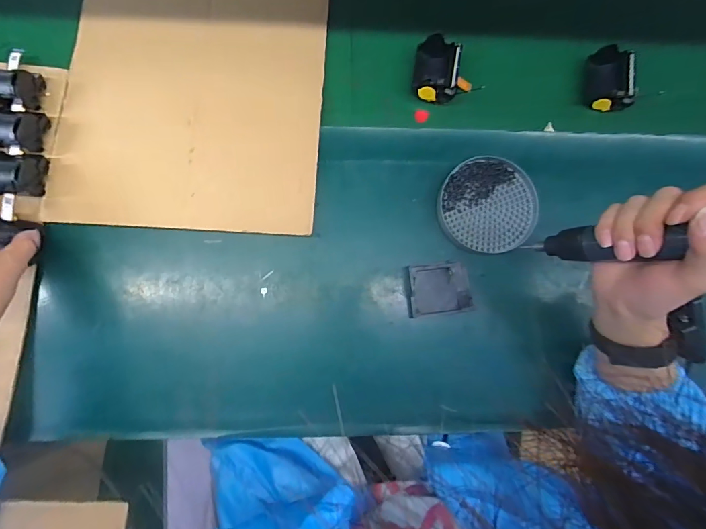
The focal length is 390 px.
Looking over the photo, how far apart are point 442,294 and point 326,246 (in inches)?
5.72

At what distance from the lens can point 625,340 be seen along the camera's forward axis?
0.35 metres

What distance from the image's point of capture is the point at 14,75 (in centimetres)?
41.0

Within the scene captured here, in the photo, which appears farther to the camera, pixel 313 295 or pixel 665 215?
pixel 313 295

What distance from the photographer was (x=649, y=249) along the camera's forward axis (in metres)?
0.29

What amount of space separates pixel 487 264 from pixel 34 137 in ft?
1.74

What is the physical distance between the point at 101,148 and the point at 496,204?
1.531 ft

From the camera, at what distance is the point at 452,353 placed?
439 mm

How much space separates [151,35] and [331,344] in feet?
1.44

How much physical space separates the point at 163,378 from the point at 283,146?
299 mm

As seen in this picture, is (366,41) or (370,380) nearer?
(370,380)

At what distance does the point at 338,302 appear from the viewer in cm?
44.6

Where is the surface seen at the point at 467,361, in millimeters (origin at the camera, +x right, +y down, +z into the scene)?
(130, 111, 439)

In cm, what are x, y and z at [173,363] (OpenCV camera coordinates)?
(-20.1, 11.1, 43.3)

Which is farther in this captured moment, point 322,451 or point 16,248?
point 322,451

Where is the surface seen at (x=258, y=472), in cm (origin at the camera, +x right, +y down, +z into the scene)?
(-12.3, 27.3, 50.5)

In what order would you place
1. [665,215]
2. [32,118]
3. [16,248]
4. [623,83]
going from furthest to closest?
[623,83]
[32,118]
[16,248]
[665,215]

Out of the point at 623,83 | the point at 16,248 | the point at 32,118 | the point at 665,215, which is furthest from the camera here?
the point at 623,83

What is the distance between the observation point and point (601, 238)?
0.32 metres

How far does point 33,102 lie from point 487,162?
1.725 feet

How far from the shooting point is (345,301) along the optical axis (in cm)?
44.6

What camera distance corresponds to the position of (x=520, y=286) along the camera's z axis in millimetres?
457

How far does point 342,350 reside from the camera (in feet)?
1.46
